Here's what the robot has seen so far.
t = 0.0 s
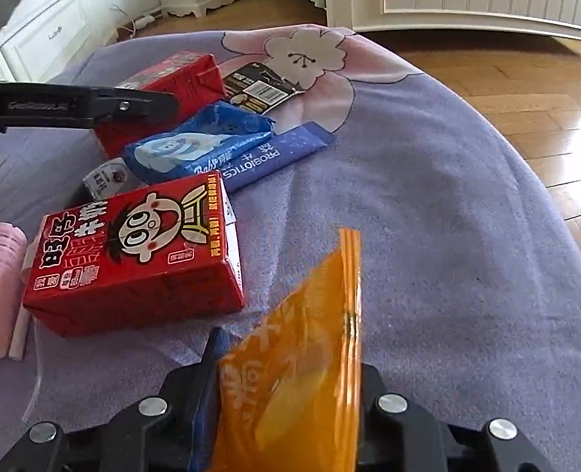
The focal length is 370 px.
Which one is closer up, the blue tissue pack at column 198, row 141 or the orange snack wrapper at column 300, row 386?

The orange snack wrapper.

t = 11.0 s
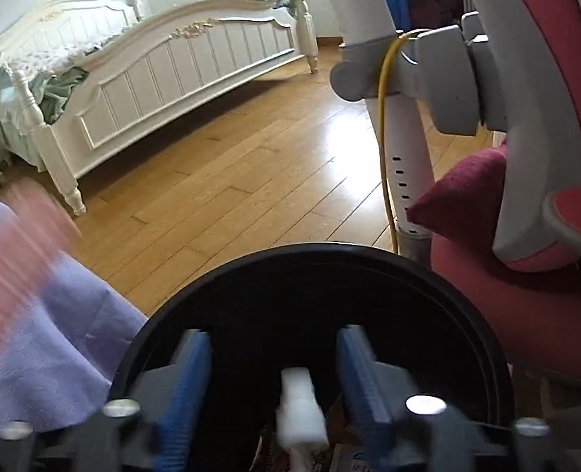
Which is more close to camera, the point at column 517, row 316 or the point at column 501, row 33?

The point at column 501, row 33.

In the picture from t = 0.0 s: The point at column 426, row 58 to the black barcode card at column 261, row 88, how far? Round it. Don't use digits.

One hundred forty-two centimetres.

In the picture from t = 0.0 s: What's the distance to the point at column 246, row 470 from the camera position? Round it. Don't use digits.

Eight centimetres.

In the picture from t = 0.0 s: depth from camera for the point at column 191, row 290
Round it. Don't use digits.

Twelve centimetres.

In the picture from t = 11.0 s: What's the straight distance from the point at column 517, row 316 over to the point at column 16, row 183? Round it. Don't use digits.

Two hundred seventy centimetres.

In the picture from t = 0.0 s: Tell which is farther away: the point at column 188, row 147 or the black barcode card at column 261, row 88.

The black barcode card at column 261, row 88.

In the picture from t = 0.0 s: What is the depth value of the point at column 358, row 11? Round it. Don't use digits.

One hundred twenty centimetres.

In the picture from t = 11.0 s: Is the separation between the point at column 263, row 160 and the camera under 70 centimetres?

Nope.

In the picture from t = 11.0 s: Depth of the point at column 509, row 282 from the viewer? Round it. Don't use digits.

Twenty-seven centimetres.

